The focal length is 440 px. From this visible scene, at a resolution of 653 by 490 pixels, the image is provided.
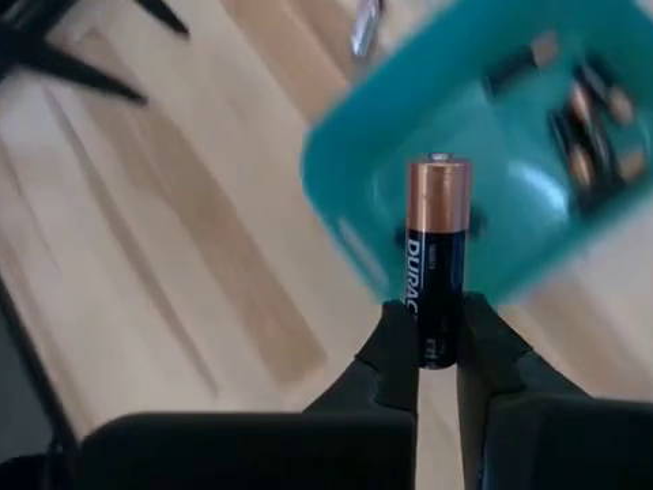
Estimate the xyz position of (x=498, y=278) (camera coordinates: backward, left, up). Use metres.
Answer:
(-0.274, -0.111, -0.021)

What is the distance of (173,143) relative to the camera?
38.5 cm

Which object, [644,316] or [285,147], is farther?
[285,147]

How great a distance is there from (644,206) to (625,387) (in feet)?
0.364

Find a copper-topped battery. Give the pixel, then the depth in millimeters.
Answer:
(434, 259), 95 millimeters

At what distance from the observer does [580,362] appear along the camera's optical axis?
25.7 centimetres

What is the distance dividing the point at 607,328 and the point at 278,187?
247 mm

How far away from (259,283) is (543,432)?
31.1 centimetres

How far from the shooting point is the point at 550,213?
266 mm

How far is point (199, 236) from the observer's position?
368 mm

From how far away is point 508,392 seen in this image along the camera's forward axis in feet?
0.201

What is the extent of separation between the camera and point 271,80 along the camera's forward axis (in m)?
0.355

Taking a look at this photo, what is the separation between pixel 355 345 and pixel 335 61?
0.689 feet

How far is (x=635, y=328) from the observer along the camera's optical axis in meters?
0.247

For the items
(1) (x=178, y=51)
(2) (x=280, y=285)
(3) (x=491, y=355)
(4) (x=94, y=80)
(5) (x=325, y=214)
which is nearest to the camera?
(3) (x=491, y=355)

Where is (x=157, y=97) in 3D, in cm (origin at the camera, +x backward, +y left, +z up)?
(-39.6, 14.3, 12.6)

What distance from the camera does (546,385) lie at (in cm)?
6.3

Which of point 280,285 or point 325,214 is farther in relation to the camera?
point 280,285
